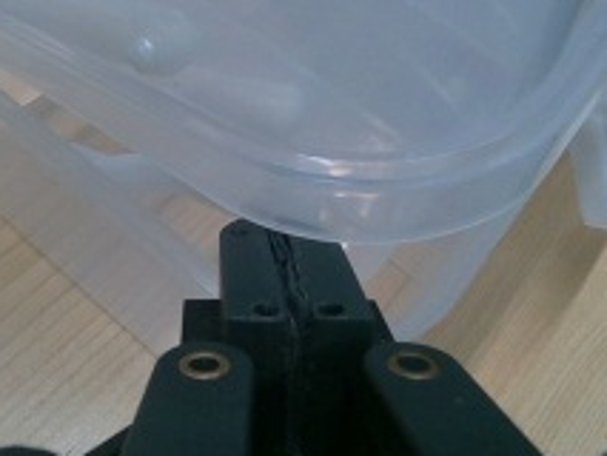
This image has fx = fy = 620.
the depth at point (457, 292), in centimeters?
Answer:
26.4 cm
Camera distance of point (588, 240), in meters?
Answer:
0.291 m
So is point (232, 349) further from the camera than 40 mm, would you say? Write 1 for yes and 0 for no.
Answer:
1
